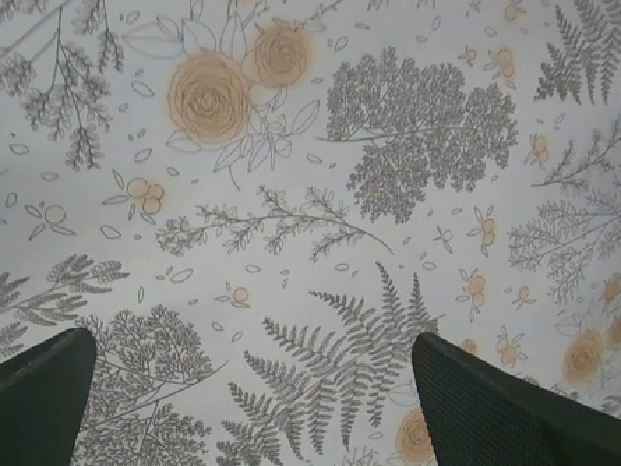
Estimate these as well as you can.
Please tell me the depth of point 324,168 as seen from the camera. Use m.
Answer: ~0.281 metres
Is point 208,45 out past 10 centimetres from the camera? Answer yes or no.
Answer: yes
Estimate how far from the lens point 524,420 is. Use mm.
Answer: ~89 millimetres
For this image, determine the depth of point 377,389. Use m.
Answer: ~0.318 metres
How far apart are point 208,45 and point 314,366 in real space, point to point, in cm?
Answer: ~16.9 centimetres
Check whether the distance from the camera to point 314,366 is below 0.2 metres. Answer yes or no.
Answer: no
